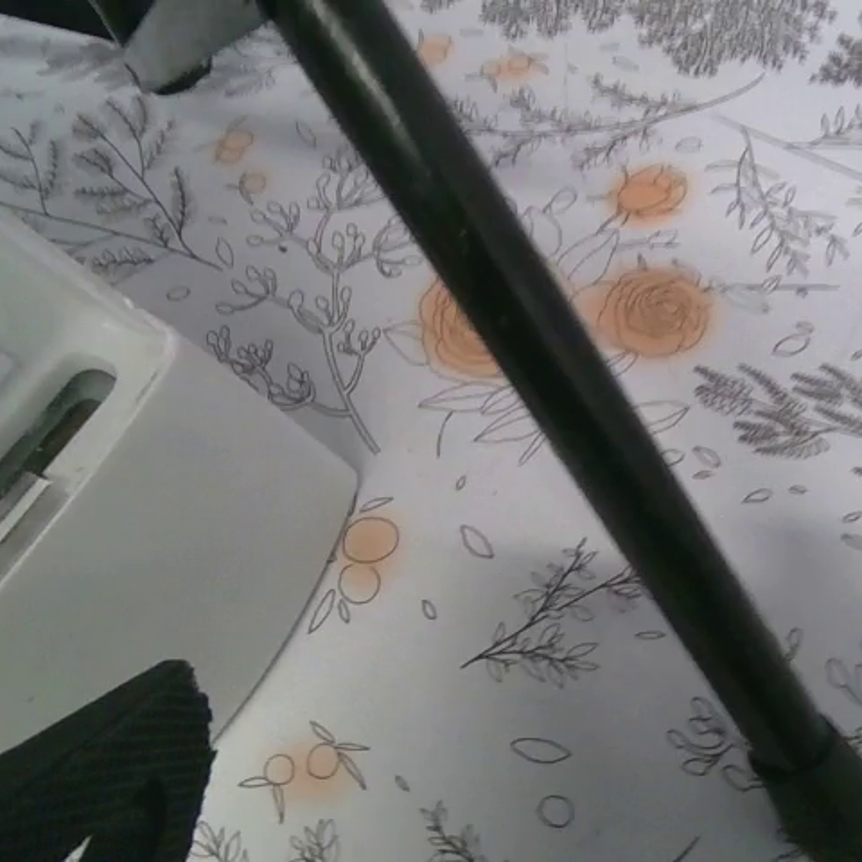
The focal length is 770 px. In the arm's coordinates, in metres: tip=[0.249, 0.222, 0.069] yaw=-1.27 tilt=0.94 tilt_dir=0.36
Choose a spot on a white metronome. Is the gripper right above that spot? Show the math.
White metronome: pixel (60, 507)
Spot straight below the gripper: (586, 764)
Error right in the image: about -0.072 m
Error up in the image: about 0.028 m
Image right, in the arm's axes = (cos(yaw), sin(yaw)) = (cos(-1.27), sin(-1.27)) = (0.296, -0.955)
Image up, in the arm's axes = (-sin(yaw), cos(yaw)) = (0.955, 0.296)
Move = error right * image right + error up * image up = -0.072 * (0.296, -0.955) + 0.028 * (0.955, 0.296) = (0.005, 0.077) m
New position = tip + move = (0.249, 0.222) + (0.005, 0.077) = (0.254, 0.299) m
Length of the move = sqrt(0.005^2 + 0.077^2) = 0.077 m
Lined up (within 0.02 m)? 0.077 >= 0.02, so no
